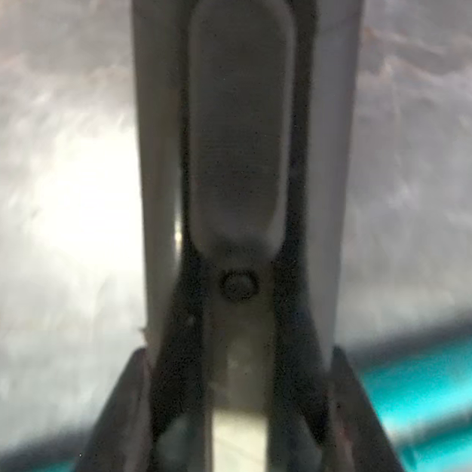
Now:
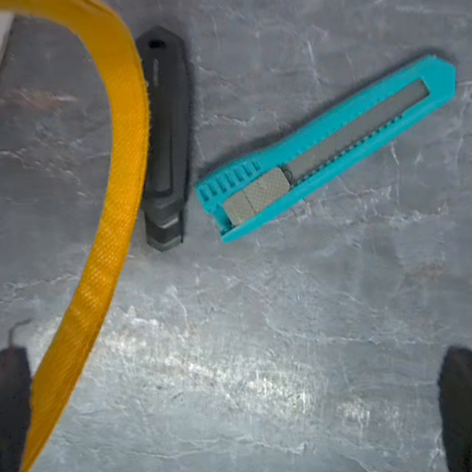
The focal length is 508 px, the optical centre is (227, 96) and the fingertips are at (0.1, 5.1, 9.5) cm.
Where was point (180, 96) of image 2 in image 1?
out of view
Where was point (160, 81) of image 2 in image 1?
out of view
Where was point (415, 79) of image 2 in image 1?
[463, 403]
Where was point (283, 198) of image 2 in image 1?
out of view
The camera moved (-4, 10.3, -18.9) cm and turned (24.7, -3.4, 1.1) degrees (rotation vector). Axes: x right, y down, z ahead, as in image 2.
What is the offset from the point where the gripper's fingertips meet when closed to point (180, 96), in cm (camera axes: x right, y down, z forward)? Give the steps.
Same point in image 1: out of view, so can't triangulate
Estimated depth ≈ 26.5 cm
Right of the camera = (x - centre x) · depth / focal length = (180 - 227) · 26.5 / 508 = -2.5 cm
Down from the camera = (y - centre y) · depth / focal length = (96 - 96) · 26.5 / 508 = 0.0 cm
Offset = (right, down, depth) - fingertips = (-2.5, 0.0, 26.5) - (0.1, 5.1, 9.5) = (-2.6, -5.1, 17.0) cm
Between the fingers? no
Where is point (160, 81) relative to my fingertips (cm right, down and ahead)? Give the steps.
Same point in image 1: out of view, so can't triangulate
Estimated depth ≈ 26.3 cm
Right of the camera = (x - centre x) · depth / focal length = (160 - 227) · 26.3 / 508 = -3.5 cm
Down from the camera = (y - centre y) · depth / focal length = (81 - 96) · 26.3 / 508 = -0.8 cm
Offset = (right, down, depth) - fingertips = (-3.5, -0.8, 26.3) - (0.1, 5.1, 9.5) = (-3.6, -5.9, 16.8) cm
Between the fingers? no
